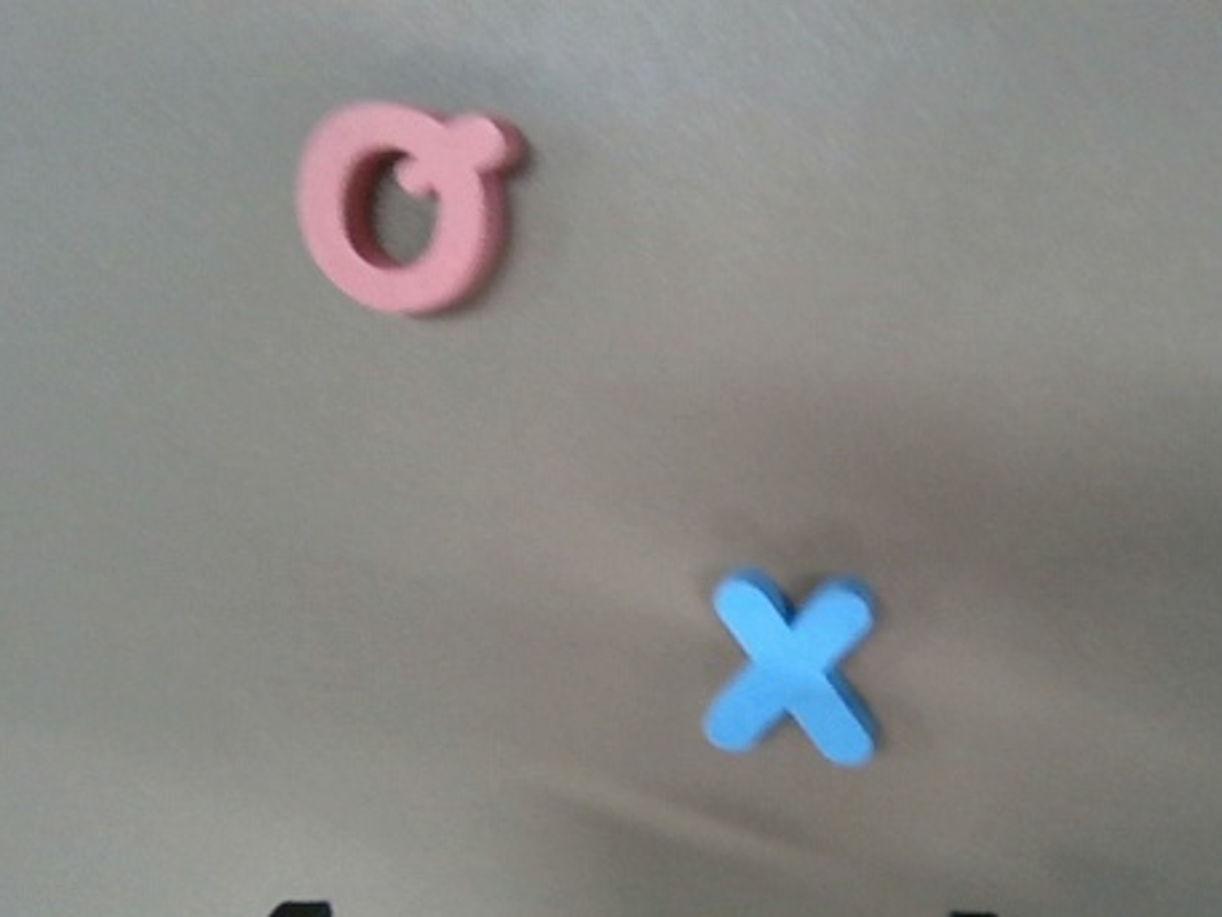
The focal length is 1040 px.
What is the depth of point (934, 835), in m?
0.19
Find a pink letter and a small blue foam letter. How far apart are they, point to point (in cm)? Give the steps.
Pink letter: pixel (458, 161), depth ≈ 15.9 cm
Small blue foam letter: pixel (790, 677), depth ≈ 17.4 cm
Difference across the image ≈ 9.6 cm
Depth difference = 17.4 - 15.9 = 1.5 cm
Total distance = √(difference across the image² + depth difference²) = √(9.6² + 1.5²) = 9.7 cm
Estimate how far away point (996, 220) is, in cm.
15.2
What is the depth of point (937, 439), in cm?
16.4
